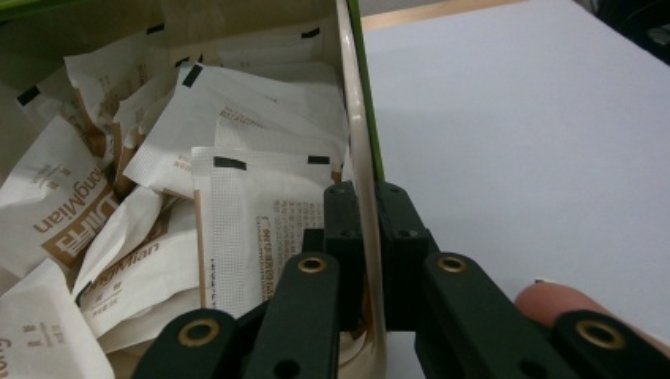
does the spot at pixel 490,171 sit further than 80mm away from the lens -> Yes.
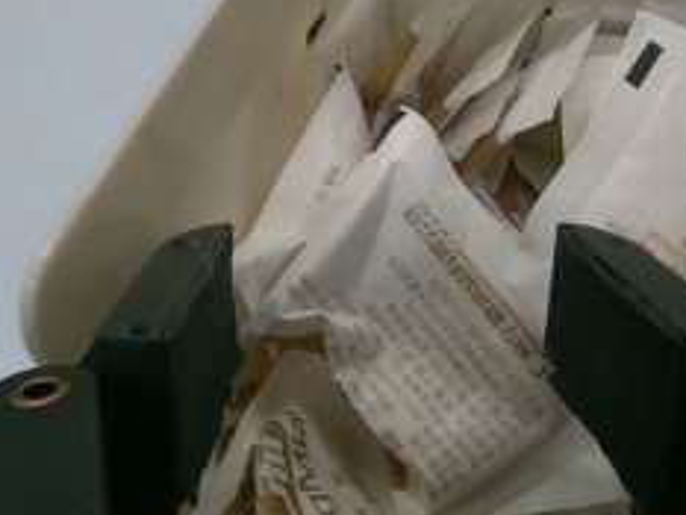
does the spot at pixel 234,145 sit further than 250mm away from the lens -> No.
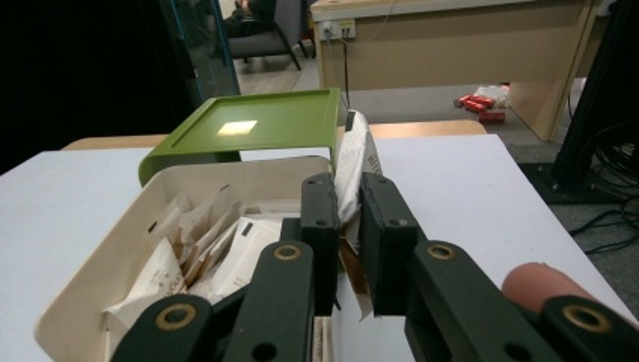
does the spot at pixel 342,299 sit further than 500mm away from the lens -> No.
